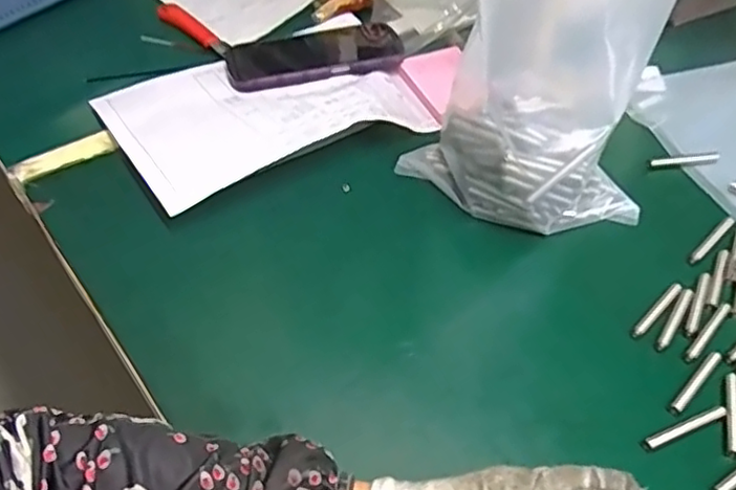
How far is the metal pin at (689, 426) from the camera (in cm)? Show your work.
Opposite edges: (645, 446), (725, 410)
Real size: about 5.3 cm
Apparent size = sqrt((725 - 645)^2 + (446 - 410)^2) = 88 px
Focal length: about 650 px
Distance = focal length * real size / apparent size = 650 * 5.3 / 88 = 39.1 cm
